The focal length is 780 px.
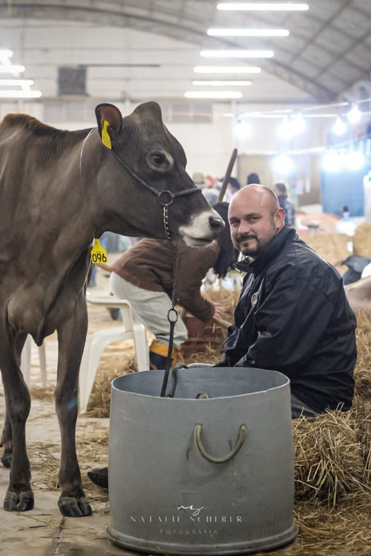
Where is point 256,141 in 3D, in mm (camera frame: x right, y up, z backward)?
(2276, 4407, -25063)

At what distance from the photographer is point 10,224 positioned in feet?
10.1

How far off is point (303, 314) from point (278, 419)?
645 mm

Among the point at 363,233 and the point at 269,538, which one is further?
the point at 363,233

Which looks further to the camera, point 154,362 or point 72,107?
point 72,107

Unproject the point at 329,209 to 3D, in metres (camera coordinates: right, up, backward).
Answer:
(3.24, 1.54, -17.58)

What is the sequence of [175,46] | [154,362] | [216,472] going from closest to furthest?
[216,472] → [154,362] → [175,46]

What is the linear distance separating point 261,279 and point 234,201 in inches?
14.0

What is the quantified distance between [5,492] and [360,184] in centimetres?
1419

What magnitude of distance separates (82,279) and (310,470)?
117 cm

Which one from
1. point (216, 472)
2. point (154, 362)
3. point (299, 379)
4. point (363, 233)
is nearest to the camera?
point (216, 472)

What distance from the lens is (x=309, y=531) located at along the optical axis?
253 cm

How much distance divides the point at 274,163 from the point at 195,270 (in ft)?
66.7

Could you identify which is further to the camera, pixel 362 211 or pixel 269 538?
pixel 362 211

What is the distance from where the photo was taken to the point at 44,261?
10.1 ft

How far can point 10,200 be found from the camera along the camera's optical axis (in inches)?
123

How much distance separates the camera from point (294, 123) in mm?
18609

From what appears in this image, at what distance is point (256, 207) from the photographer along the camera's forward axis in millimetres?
3201

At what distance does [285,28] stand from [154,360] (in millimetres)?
16791

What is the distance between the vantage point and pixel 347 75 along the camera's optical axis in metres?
22.4

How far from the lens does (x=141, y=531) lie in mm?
2347

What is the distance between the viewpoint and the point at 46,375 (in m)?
6.00

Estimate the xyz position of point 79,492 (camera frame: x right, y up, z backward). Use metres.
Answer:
(-0.40, -0.80, -2.92)
